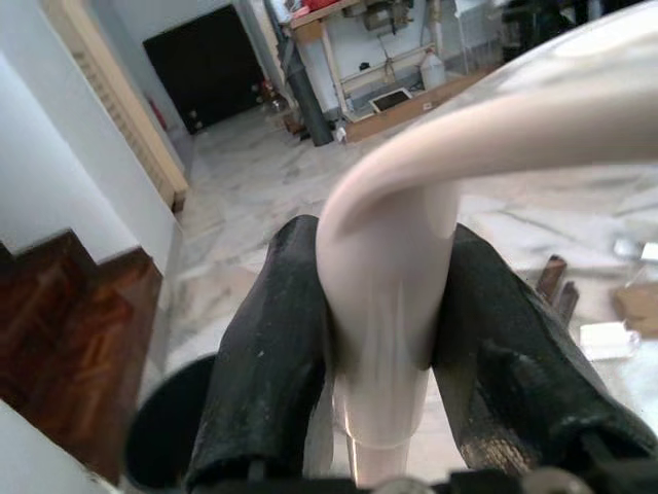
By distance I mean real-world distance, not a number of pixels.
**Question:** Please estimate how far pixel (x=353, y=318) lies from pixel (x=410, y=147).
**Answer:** 2.9 cm.

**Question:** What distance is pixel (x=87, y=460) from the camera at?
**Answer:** 88.6 cm.

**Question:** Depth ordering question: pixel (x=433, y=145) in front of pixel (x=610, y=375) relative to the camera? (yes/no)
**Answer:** Yes.

